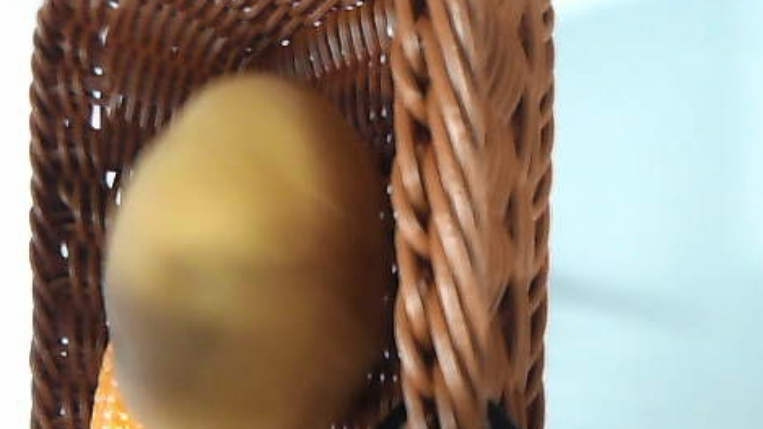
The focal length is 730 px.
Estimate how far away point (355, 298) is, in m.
0.18
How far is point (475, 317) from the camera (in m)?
0.11
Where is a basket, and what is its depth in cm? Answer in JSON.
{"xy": [402, 2], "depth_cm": 11.3}
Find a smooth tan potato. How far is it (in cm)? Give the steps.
Pixel: (246, 275)
Edges: (106, 269), (388, 269)
Size in the image = 388 - 106 = 282 px
True size: about 6.8 cm
Distance = focal length * true size / size in the image = 730 * 6.8 / 282 = 17.6 cm
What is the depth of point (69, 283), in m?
0.23
